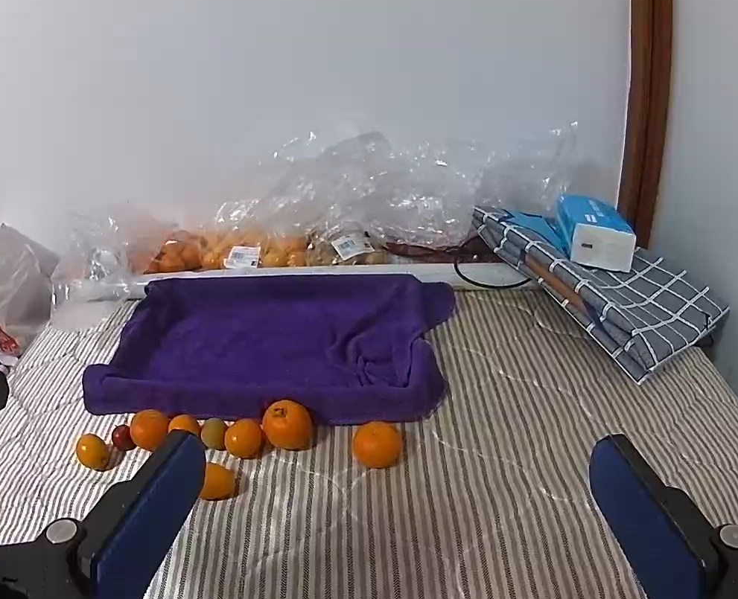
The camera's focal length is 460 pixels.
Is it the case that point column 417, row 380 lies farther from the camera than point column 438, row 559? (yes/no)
Yes

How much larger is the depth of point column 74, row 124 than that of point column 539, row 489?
0.297 m

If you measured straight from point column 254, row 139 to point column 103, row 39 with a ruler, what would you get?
0.323 m

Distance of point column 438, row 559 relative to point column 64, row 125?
0.824 m

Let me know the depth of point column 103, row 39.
0.558 m

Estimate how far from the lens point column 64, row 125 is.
0.622 m

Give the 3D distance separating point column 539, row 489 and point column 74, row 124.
0.838 m

